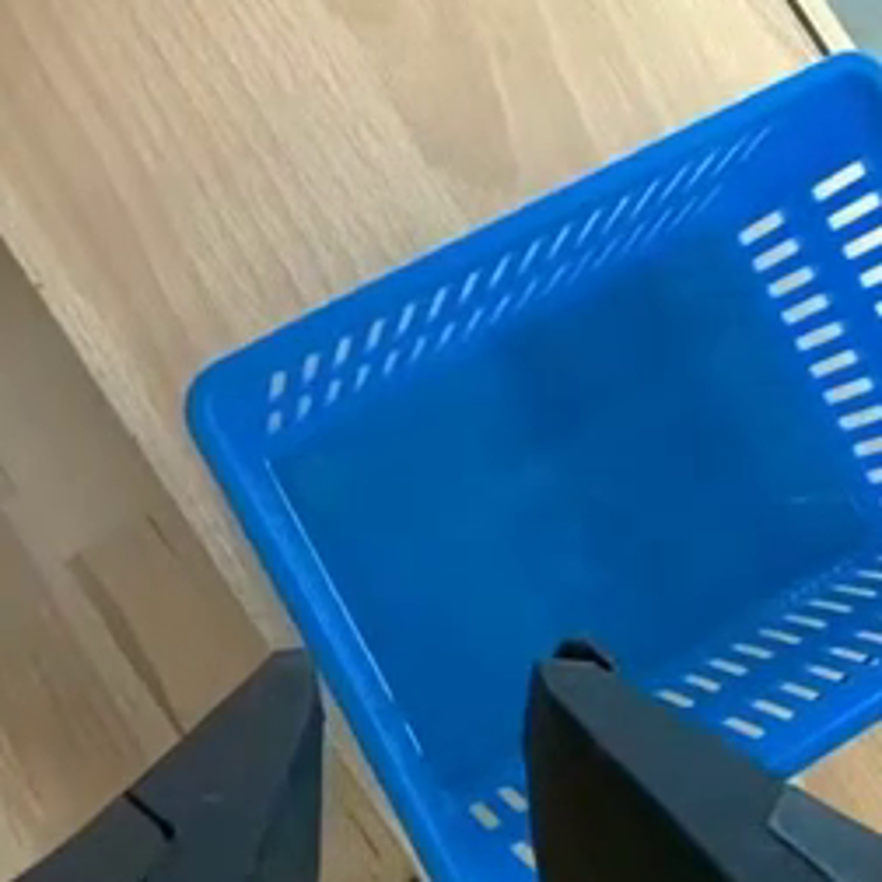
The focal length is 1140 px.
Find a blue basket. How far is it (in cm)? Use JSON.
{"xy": [670, 516], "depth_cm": 27.1}
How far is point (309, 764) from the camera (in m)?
0.08
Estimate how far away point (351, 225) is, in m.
0.27
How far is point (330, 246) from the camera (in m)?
0.27
